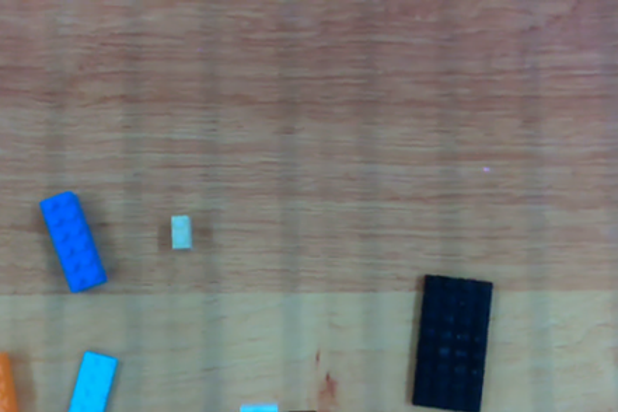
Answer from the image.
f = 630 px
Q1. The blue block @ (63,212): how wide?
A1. 1.9 centimetres

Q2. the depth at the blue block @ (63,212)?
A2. 31.4 centimetres

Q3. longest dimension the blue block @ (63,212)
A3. 4.9 centimetres

